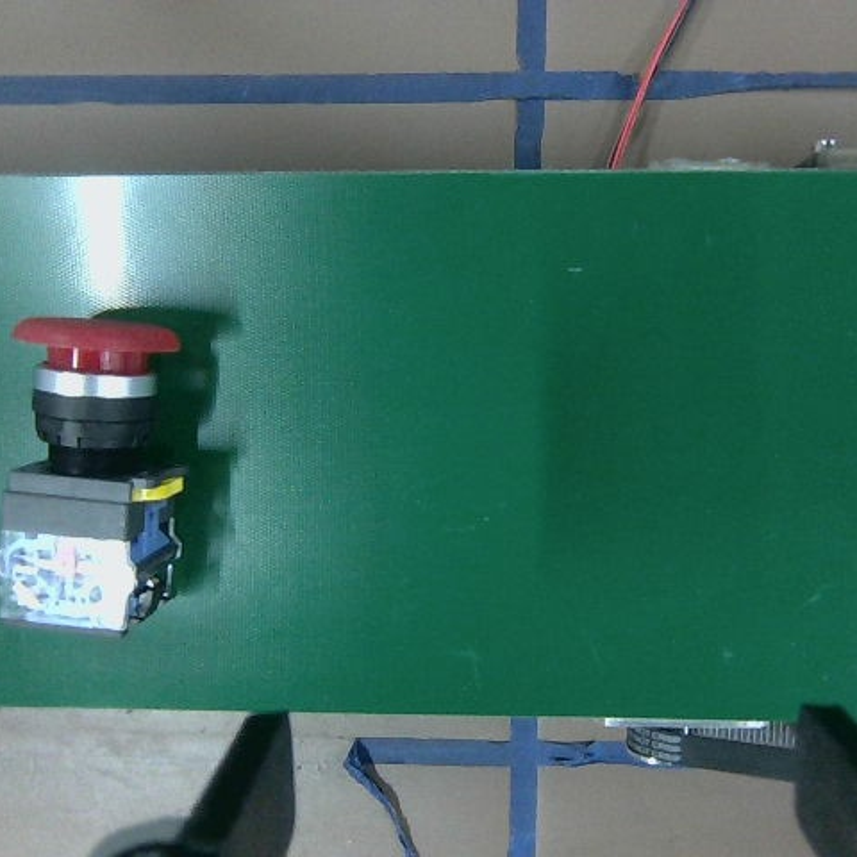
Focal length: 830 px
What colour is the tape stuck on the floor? The tape on the floor is blue.
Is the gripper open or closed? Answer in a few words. It is open.
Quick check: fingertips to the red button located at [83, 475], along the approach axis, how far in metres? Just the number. 0.056
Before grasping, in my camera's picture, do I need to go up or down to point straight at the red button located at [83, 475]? up
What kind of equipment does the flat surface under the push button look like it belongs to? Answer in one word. Conveyor
